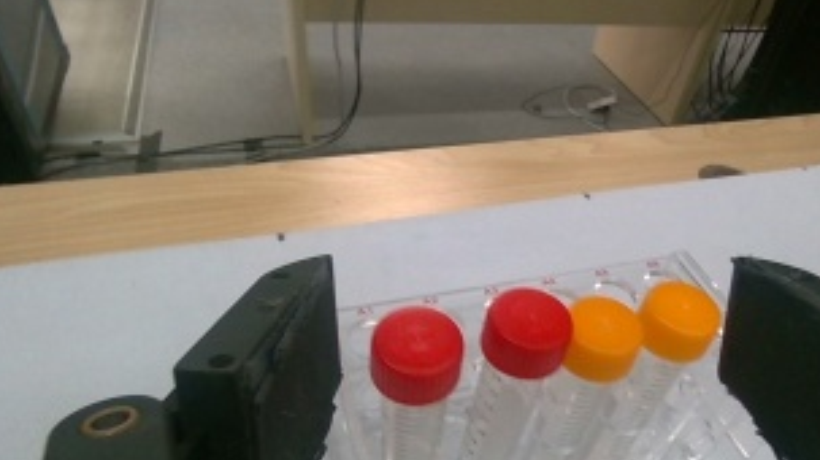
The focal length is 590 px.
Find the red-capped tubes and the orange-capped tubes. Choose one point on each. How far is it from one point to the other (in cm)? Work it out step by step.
Red-capped tubes: pixel (418, 355), depth ≈ 12.7 cm
Orange-capped tubes: pixel (604, 336), depth ≈ 14.5 cm
Offset in the image plane ≈ 4.4 cm
Depth offset = 14.5 - 12.7 = 1.8 cm
Straight-line distance = √(offset in the image plane² + depth offset²) = √(4.4² + 1.8²) = 4.8 cm
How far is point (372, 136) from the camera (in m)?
1.68
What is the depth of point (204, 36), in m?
2.02
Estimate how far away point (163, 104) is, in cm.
168.1
